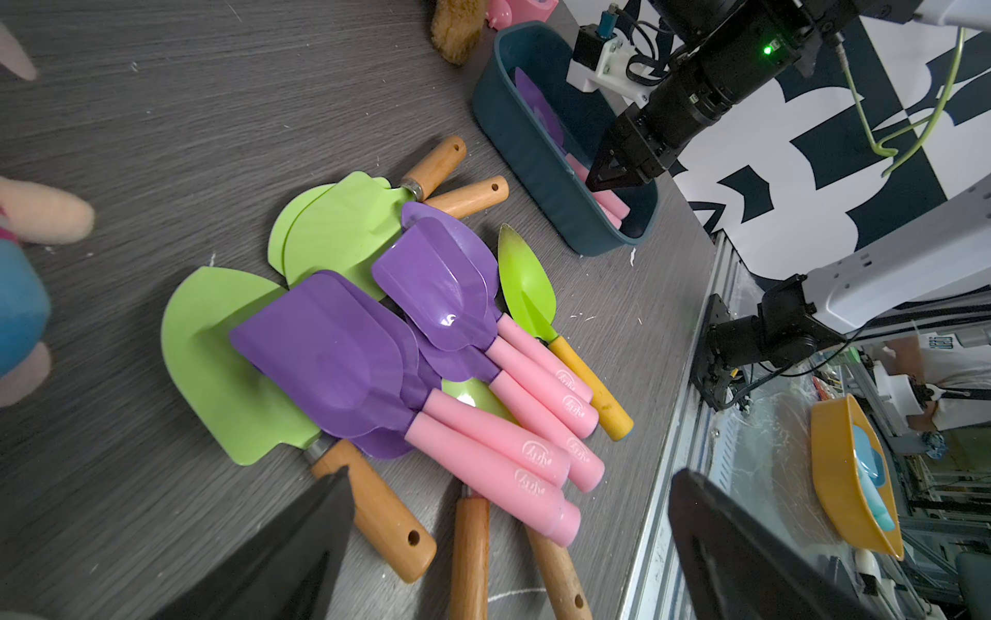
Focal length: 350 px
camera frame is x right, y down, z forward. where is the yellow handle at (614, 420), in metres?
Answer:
(0.096, 0.100, 0.301)
